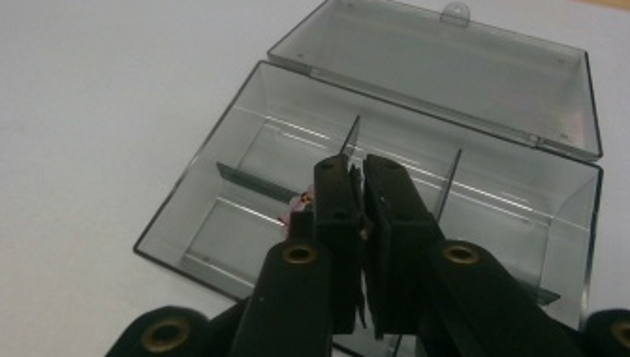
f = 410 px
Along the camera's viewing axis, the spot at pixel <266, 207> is 23 cm out.
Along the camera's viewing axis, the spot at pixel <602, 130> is 25 cm out.
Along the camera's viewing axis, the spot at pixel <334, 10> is 31 cm out.
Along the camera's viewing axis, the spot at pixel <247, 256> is 22 cm out.
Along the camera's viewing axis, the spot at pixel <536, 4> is 30 cm out.
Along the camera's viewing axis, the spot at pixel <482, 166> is 22 cm out.
